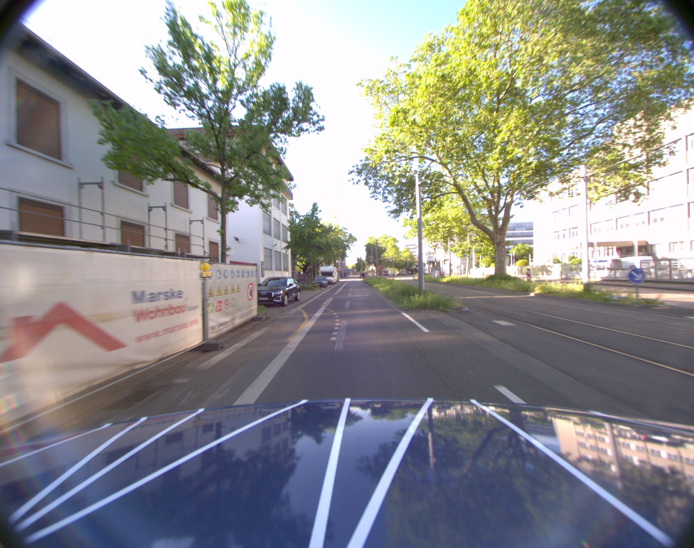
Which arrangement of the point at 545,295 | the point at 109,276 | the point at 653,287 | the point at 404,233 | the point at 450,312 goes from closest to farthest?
the point at 109,276 < the point at 450,312 < the point at 545,295 < the point at 653,287 < the point at 404,233

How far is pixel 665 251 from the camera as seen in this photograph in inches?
1430

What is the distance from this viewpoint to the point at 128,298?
141 inches

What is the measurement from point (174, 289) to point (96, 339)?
4.85 feet

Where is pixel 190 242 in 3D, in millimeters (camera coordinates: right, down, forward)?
(-8570, -1844, 13206)

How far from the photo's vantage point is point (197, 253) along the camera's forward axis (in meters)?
13.9

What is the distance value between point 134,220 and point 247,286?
254 inches

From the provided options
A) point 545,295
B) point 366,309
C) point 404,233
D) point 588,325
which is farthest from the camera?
point 404,233

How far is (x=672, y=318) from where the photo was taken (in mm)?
7578

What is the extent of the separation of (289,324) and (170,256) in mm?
6135

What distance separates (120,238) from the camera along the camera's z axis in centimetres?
943

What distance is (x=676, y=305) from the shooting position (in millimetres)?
9784

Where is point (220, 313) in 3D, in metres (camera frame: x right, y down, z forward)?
(-3.20, 0.93, 6.10)

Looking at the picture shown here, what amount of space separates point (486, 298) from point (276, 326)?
1172cm

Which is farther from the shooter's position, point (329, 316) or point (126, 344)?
point (329, 316)

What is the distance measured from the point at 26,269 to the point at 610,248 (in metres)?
66.4

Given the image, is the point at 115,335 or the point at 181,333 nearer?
the point at 115,335

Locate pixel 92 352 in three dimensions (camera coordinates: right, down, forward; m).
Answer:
(-3.22, 0.96, 3.07)

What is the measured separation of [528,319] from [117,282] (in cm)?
1025

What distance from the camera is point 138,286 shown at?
3.76m

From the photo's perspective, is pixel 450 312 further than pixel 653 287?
No

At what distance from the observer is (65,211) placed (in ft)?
25.0

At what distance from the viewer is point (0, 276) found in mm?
2312
